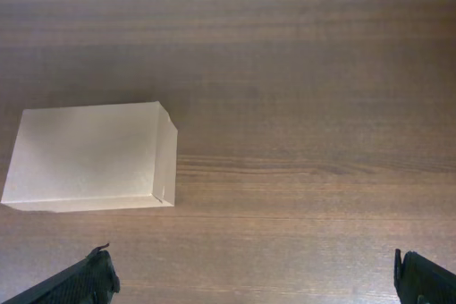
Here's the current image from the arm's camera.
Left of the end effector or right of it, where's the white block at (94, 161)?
Left.
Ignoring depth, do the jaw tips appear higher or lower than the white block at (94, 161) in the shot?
Lower.
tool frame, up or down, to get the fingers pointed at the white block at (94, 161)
Down.
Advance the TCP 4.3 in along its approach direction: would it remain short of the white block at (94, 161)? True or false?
True.
